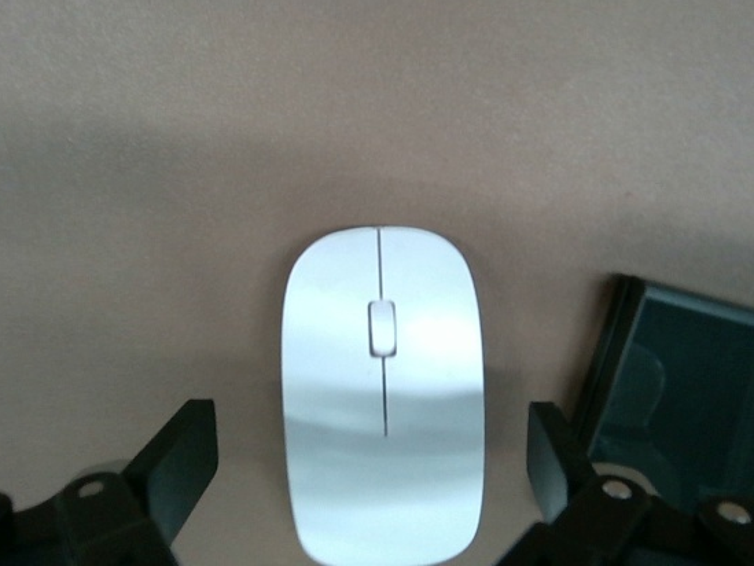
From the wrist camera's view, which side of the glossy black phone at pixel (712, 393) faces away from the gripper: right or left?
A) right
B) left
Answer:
A
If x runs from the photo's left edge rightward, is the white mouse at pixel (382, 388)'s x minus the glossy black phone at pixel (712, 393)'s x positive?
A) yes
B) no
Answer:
B
